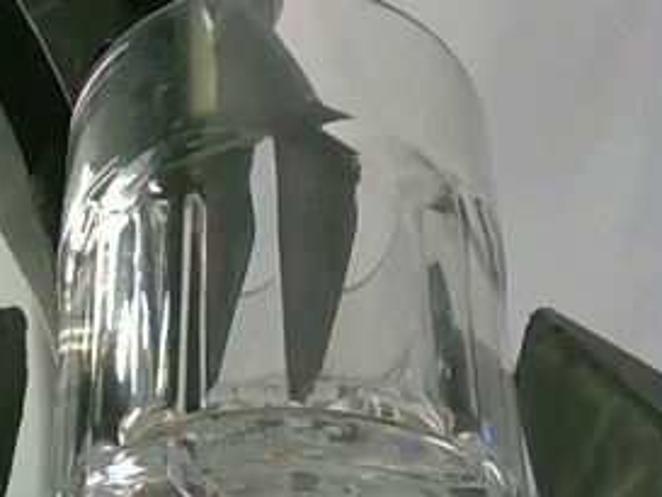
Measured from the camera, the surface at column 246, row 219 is 12.9 centimetres away.
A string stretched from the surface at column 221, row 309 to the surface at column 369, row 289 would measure 2.0 centimetres.
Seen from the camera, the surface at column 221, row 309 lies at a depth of 12.1 centimetres.
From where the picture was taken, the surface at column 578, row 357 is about 11.9 centimetres away.
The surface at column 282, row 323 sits 11.9 centimetres from the camera.
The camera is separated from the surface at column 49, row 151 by 20.3 centimetres.
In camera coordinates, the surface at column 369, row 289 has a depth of 12.5 centimetres.
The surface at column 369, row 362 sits 11.8 centimetres from the camera.
